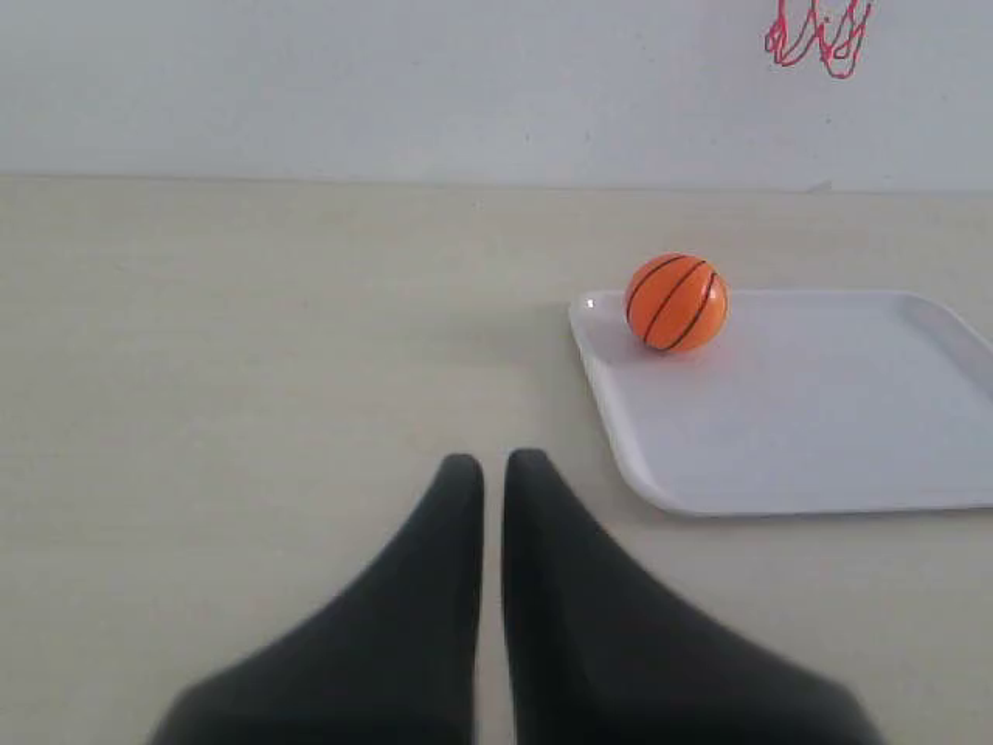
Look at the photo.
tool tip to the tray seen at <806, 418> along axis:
28 centimeters
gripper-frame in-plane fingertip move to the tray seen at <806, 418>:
17 centimeters to the right, then 12 centimeters down
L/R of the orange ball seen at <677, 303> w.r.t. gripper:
right
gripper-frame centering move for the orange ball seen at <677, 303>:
10 centimeters to the right, then 6 centimeters down
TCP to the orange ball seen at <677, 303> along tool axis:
31 centimeters
